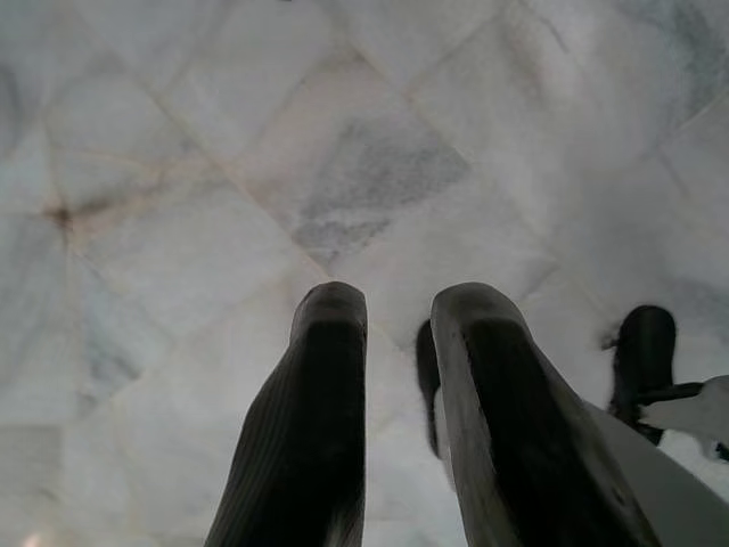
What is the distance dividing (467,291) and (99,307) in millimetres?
698

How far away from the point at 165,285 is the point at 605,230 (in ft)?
1.985

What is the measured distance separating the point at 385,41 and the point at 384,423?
0.517m

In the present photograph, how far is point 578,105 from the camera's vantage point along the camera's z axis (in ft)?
1.968

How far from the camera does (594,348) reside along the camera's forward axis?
0.613 meters

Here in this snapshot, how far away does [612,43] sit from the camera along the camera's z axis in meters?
0.594

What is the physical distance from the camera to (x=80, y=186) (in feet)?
2.126

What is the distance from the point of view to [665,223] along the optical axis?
59.9cm

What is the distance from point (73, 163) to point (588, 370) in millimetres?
770

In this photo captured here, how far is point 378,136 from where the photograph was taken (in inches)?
24.28

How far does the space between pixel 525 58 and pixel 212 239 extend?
1.597 ft

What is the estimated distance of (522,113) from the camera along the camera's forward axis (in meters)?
0.604

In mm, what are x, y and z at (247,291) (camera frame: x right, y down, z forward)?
(-170, 25, 639)

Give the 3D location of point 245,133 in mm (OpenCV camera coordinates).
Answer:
(-171, -191, 629)

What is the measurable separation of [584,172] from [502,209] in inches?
4.58

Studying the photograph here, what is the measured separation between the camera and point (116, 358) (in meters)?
0.663

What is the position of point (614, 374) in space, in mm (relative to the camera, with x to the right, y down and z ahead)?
(327, 135, 613)

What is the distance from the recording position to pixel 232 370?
0.649 meters
